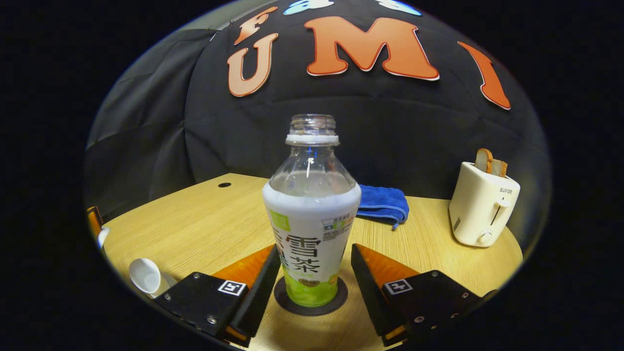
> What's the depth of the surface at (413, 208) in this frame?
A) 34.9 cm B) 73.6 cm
A
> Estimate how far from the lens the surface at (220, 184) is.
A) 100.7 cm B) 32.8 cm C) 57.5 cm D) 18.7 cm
C
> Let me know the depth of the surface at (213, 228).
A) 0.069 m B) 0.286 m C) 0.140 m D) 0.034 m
B
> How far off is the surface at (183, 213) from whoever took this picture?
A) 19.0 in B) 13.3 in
B
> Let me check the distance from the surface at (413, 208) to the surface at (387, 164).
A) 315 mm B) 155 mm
B
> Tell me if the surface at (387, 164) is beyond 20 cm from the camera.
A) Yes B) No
A
